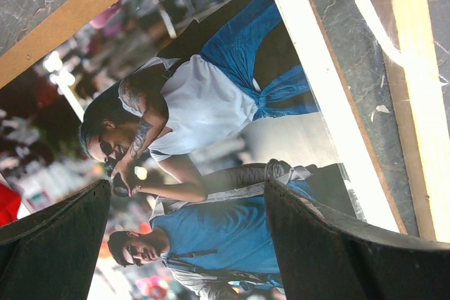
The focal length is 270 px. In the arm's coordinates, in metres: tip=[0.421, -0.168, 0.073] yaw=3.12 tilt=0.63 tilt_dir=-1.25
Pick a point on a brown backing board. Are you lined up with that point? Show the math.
Brown backing board: at (14, 59)
Where the gripper would land, going straight down: (204, 155)
Error right in the picture ≈ -0.150 m
Error up in the picture ≈ 0.070 m
Picture right, in the arm's axes = (cos(yaw), sin(yaw)) = (cos(3.12), sin(3.12)) = (-1.000, 0.022)
Picture up, in the arm's axes = (-sin(yaw), cos(yaw)) = (-0.022, -1.000)
Move = error right · picture right + error up · picture up = -0.150 · (-1.000, 0.022) + 0.070 · (-0.022, -1.000) = (0.148, -0.073) m
Target = tip + move = (0.421, -0.168) + (0.148, -0.073) = (0.569, -0.241) m
Length of the move = √(0.148² + (-0.073)²) = 0.165 m
Lined up (within 0.02 m)? 0.165 ≥ 0.02, so no
